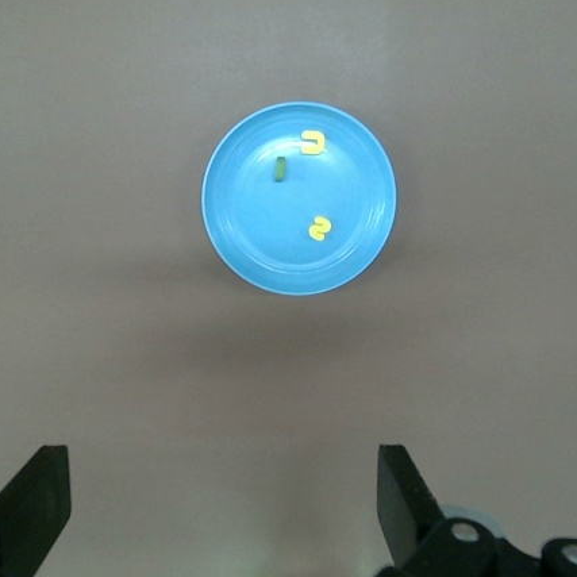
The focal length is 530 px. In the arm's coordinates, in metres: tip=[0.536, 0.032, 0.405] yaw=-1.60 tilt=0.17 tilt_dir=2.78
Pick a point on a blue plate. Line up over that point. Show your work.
Blue plate: pixel (247, 233)
Where the gripper would land: (269, 222)
Offset right in the picture ≈ -0.023 m
Offset up in the picture ≈ -0.011 m
Picture right, in the arm's axes = (cos(yaw), sin(yaw)) = (cos(-1.60), sin(-1.60)) = (-0.029, -1.000)
Picture up, in the arm's axes = (-sin(yaw), cos(yaw)) = (1.000, -0.029)
Move = offset right × picture right + offset up × picture up = -0.023 × (-0.029, -1.000) + (-0.011) × (1.000, -0.029) = (-0.010, 0.023) m
Goal = tip + move = (0.536, 0.032) + (-0.010, 0.023) = (0.526, 0.055) m
Length of the move = √((-0.010)² + 0.023²) = 0.025 m
Already lined up (within 0.02 m)? 0.025 ≥ 0.02, so no
